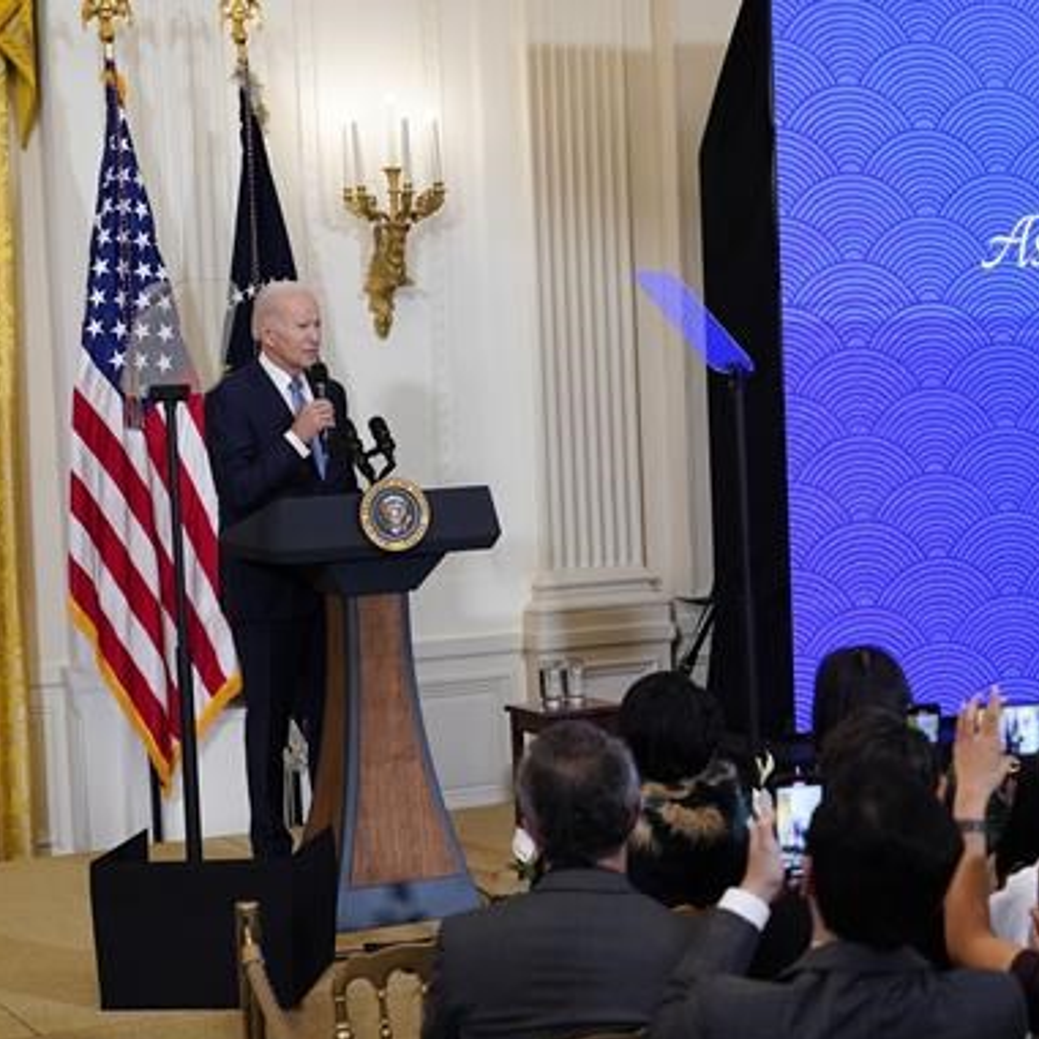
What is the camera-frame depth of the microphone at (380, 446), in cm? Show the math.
Edge pixels: (379, 415), (388, 475)
Physical size across the view: about 17.1 cm
Size in pixels = sqrt((388 - 379)^2 + (475 - 415)^2) = 61 px
Focal length: about 2700 px
Depth = focal length * physical size / size in pixels = 2700 * 17.1 / 61 = 756.9 cm
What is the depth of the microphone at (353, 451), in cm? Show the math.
Edge pixels: (337, 417), (372, 482)
Physical size across the view: about 20.8 cm
Size in pixels = sqrt((372 - 337)^2 + (482 - 417)^2) = 74 px
Depth = focal length * physical size / size in pixels = 2700 * 20.8 / 74 = 758.9 cm
